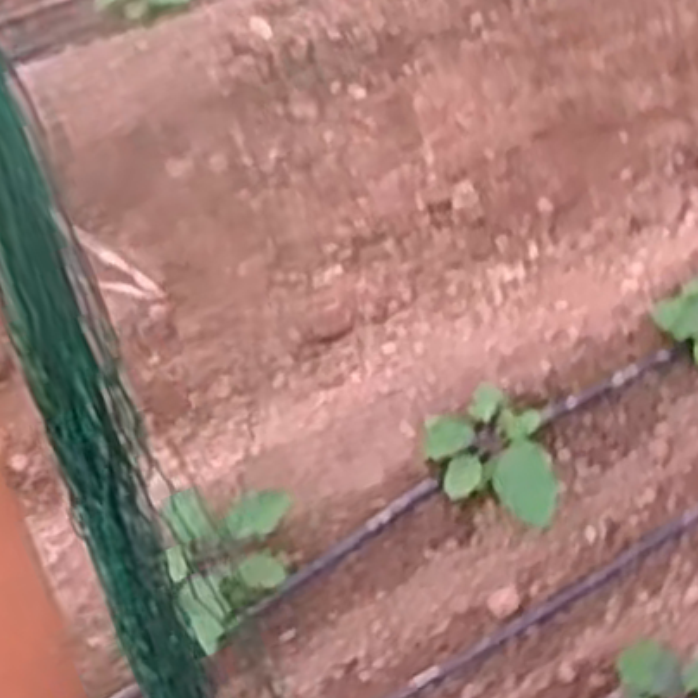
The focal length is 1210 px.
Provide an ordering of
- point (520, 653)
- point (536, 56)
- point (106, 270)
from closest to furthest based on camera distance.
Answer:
point (520, 653), point (106, 270), point (536, 56)

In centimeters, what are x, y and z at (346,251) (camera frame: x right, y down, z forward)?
(-0.2, -18.1, 233.7)

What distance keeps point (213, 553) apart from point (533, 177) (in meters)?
1.038

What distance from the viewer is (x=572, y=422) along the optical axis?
2.033 m

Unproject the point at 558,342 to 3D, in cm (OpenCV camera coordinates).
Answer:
(35.7, -1.1, 205.0)

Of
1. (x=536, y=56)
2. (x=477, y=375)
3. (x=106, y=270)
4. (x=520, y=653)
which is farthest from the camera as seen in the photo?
(x=536, y=56)

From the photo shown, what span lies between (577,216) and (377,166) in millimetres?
427

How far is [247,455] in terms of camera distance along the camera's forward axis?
76.33 inches

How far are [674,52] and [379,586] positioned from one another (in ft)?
4.825

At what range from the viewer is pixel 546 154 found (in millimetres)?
2447

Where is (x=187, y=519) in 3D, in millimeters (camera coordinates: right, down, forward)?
(-240, 254, 1819)

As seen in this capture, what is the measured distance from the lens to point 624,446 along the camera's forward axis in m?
2.034

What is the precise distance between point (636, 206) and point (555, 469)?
61.2cm

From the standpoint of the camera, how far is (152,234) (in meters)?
2.441

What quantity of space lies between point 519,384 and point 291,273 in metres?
0.520

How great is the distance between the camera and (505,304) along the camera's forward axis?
2136 mm

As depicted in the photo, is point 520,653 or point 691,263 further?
point 691,263

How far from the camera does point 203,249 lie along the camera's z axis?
2401mm

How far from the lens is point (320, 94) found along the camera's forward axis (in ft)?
8.638

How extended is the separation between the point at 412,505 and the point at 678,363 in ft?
1.857

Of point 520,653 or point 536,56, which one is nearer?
point 520,653

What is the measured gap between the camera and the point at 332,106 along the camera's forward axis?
261.4 cm

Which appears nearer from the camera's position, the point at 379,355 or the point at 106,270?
the point at 379,355
